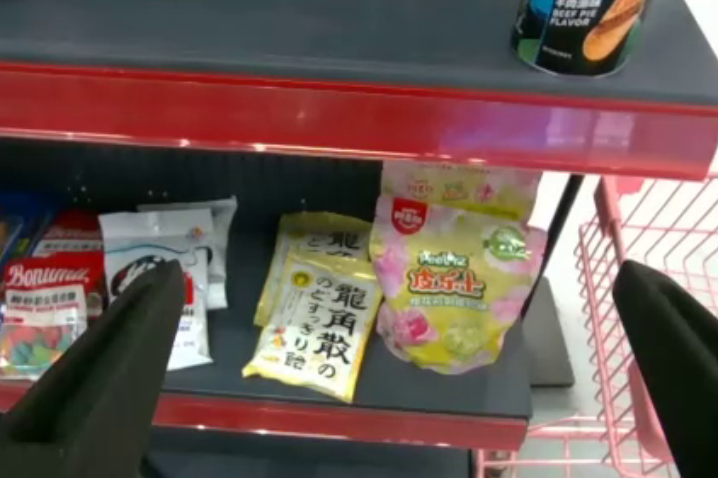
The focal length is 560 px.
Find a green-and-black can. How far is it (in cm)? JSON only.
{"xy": [577, 28], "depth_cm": 27.8}
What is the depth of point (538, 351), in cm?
124.2
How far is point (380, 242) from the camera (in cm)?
58.1
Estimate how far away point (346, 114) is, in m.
0.31
